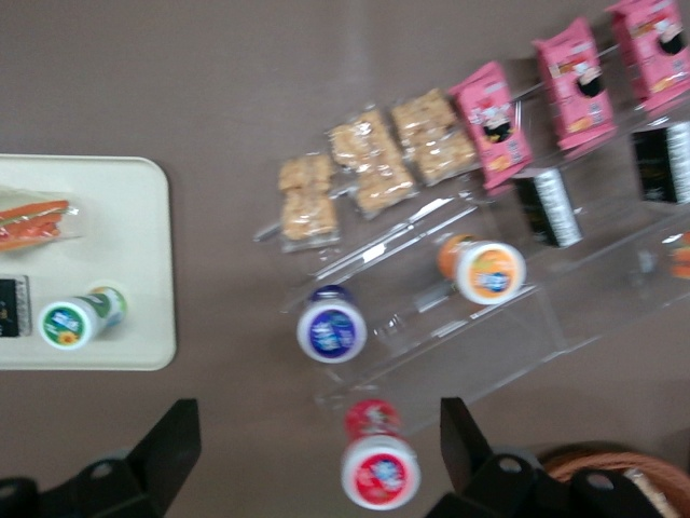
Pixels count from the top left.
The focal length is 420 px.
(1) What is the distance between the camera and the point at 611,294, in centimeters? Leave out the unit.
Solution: 54.4
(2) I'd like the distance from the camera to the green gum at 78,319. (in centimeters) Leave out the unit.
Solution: 44.0
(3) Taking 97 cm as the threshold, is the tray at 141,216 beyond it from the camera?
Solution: No
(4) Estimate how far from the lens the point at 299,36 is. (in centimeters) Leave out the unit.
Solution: 48.2
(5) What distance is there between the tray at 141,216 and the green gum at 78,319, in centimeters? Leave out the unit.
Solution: 14.0
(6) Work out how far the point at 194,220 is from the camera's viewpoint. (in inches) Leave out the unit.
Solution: 20.2
